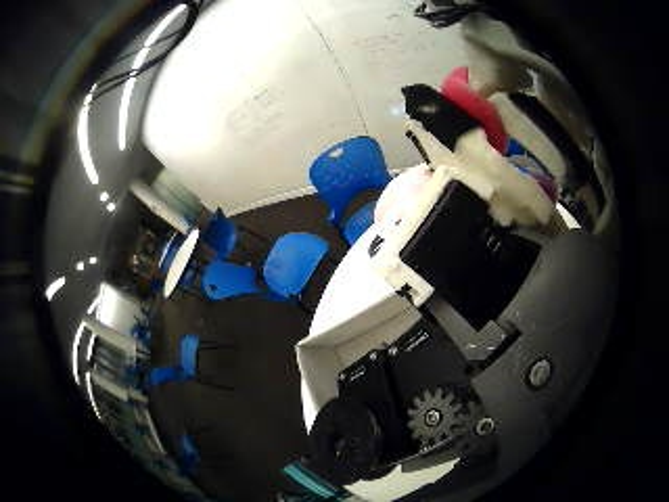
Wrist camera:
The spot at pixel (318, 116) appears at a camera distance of 1.23 m.
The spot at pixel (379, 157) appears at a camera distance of 0.80 m.
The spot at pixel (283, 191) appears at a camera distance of 2.29 m.
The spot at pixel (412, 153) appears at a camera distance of 1.34 m.
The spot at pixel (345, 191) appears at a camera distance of 0.87 m.
